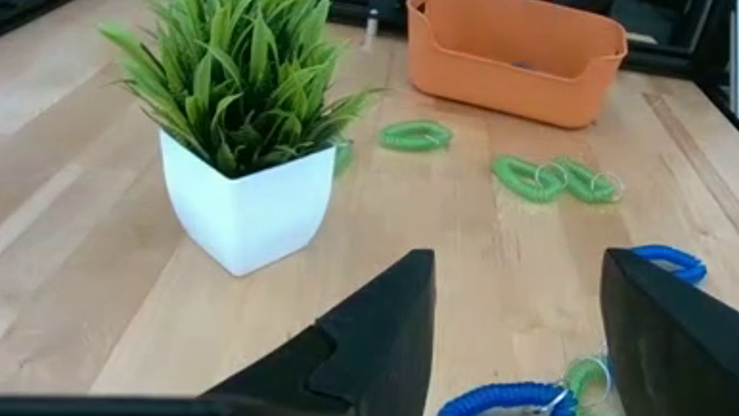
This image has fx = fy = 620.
The spot at pixel (345, 154) appears at a camera distance of 47.0cm.
The z-distance from the camera to the spot at pixel (335, 380) is 6.4cm.
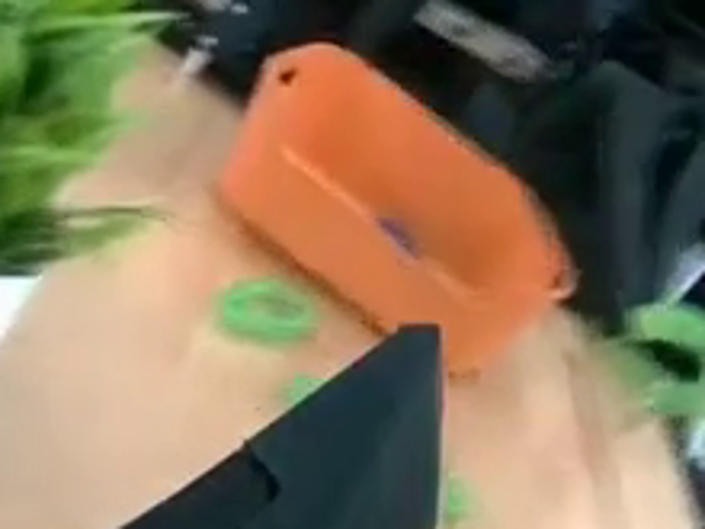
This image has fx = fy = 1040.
The spot at pixel (475, 315) appears at a camera distance of 55.0cm.
The z-distance from the camera to the spot at pixel (453, 370) is 57.3cm.
